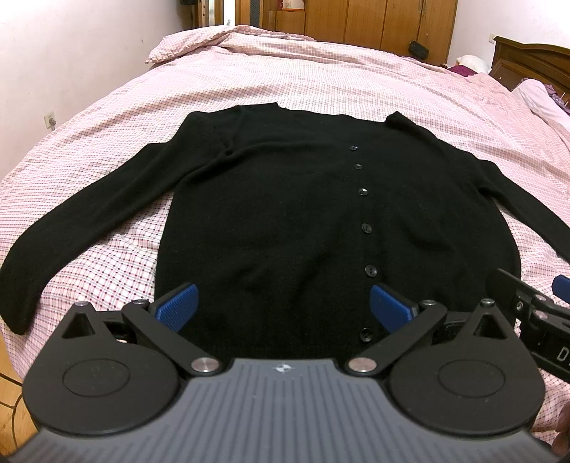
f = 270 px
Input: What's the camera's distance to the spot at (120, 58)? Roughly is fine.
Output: around 168cm
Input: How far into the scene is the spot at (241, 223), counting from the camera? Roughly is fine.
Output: around 28cm
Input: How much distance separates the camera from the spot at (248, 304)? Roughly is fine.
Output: around 22cm
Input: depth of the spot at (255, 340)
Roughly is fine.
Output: around 20cm
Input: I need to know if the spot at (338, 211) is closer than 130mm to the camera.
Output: no
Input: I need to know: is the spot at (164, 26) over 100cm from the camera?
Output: yes
